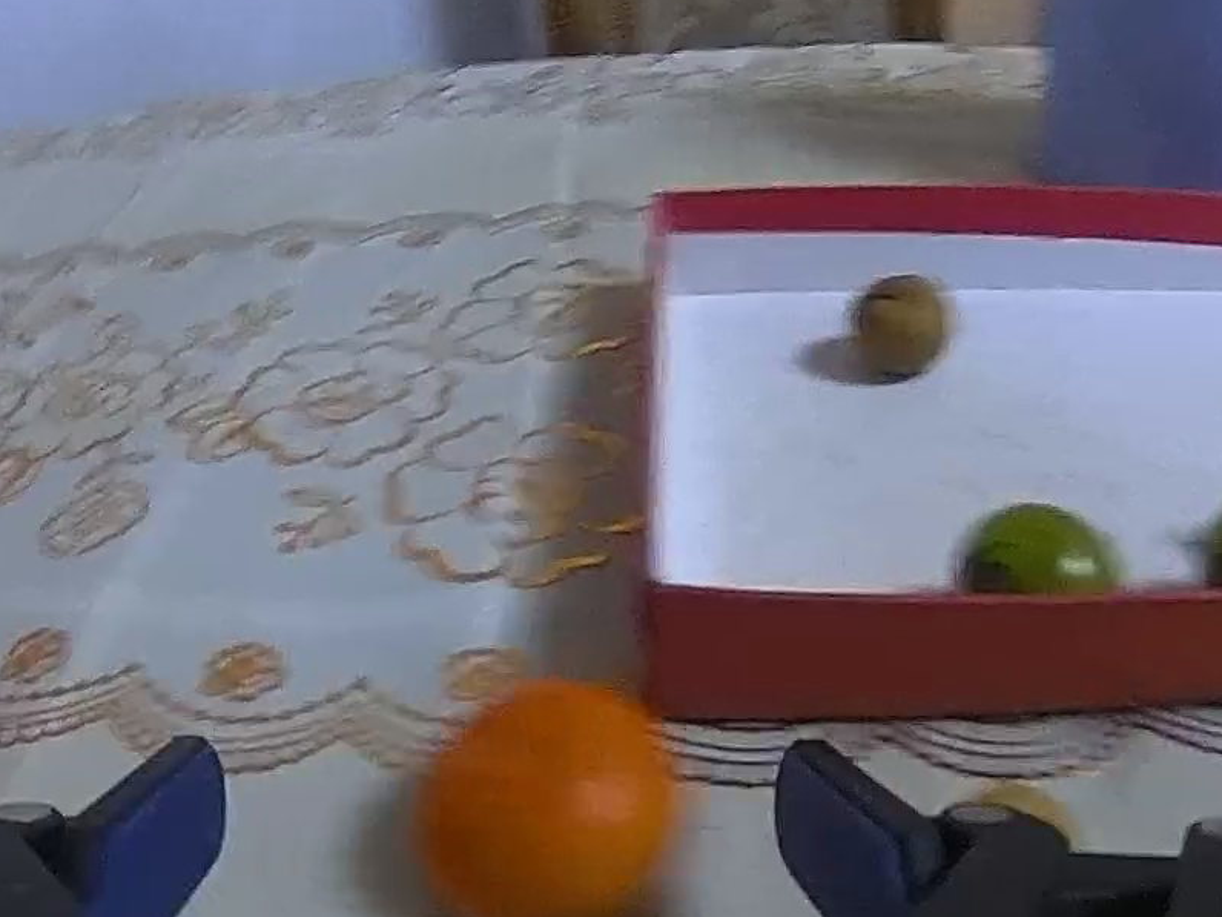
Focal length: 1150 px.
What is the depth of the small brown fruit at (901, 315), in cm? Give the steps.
Physical size ≈ 2.8 cm
Edge pixels: (901, 275), (901, 378)
Apparent size = 378 - 275 = 103 px
Depth = focal length * physical size / apparent size = 1150 * 2.8 / 103 = 31.3 cm
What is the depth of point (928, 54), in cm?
59.8
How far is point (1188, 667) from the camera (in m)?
0.187
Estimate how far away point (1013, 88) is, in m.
0.536
